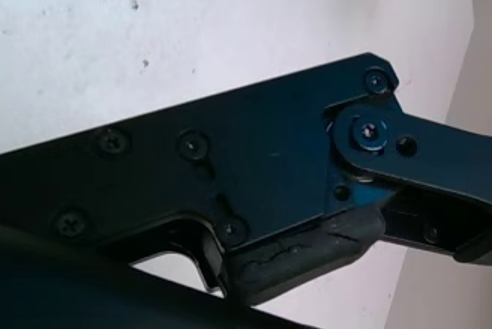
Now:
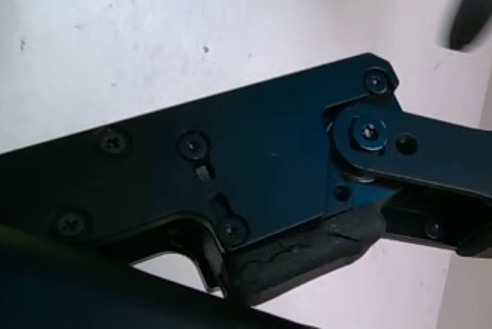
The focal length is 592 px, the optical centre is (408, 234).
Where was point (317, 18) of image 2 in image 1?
[269, 39]
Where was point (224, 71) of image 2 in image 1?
[163, 85]
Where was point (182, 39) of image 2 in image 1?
[120, 51]
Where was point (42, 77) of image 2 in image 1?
out of view
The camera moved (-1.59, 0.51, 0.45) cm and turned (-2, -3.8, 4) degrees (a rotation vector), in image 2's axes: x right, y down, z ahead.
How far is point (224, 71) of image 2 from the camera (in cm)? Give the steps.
In image 1: (163, 85)
Lens distortion: small
Without the rotation = (163, 85) rotated by (2, 3.8, -4) degrees = (196, 83)
Parallax in x = 196 − 224 = -28 px
Pixels from centre = 196 − 408 = -212 px
Depth = (focal length × move right − pixels from centre × move ahead) ÷ parallax = (592 × (-1.59) − (-212) × 0.45) ÷ (-28) = (-941.28 − (-95.4)) ÷ (-28) = -845.88 ÷ (-28) = 30.2 cm
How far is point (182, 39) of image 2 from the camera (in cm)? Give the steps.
In image 1: (120, 51)
Lens distortion: small
Without the rotation = (120, 51) rotated by (2, 3.8, -4) degrees = (152, 53)
Parallax in x = 152 − 182 = -30 px
Pixels from centre = 152 − 408 = -256 px
Depth = (focal length × move right − pixels from centre × move ahead) ÷ parallax = (592 × (-1.59) − (-256) × 0.45) ÷ (-30) = (-941.28 − (-115.2)) ÷ (-30) = -826.08 ÷ (-30) = 27.5 cm
